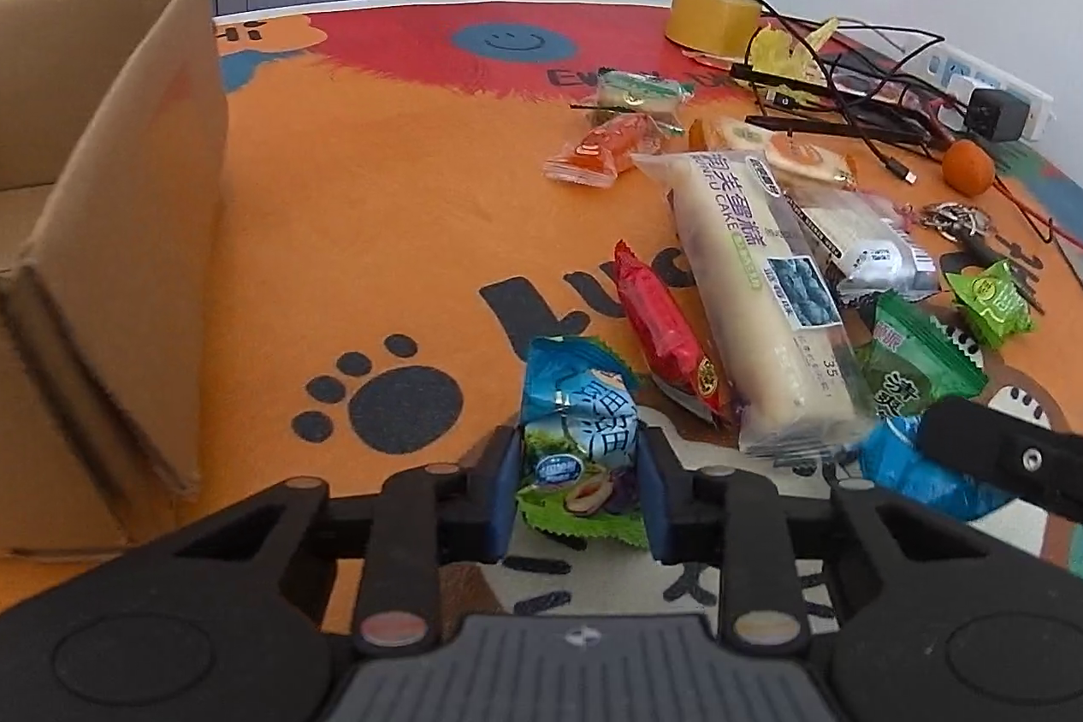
- Which side of the silver packet at pixel <871, 248>, right or left in the image, would need padding to protect it from a sideways knock against the red packet at pixel <670, 338>? Format: JSON
- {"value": "left"}
- If a robot told to pick up whichever of the dark green packet at pixel <921, 360> or the blue-green plum packet at pixel <580, 437> is on the left grabbed the wrong one, which did it grab? Format: JSON
- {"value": "the dark green packet"}
- If the only one of the blue-green plum packet at pixel <580, 437> and the long cake bar at pixel <755, 299> left unmoved is the one nearest the lens, is the blue-green plum packet at pixel <580, 437> left unmoved? Format: JSON
- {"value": "yes"}
- After a 180-degree roll of the camera about its lens axis, is the blue-green plum packet at pixel <580, 437> pictured to the right or left of the silver packet at pixel <871, 248>? Format: JSON
- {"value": "right"}
- To retreat from the dark green packet at pixel <921, 360>, should a gripper at the image's centre head left or right in the picture? Format: JSON
- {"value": "left"}
- Using a depth slice that isolates whichever of the long cake bar at pixel <755, 299> and the blue-green plum packet at pixel <580, 437> is nearer, would the slice exclude the blue-green plum packet at pixel <580, 437>? Format: JSON
- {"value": "no"}
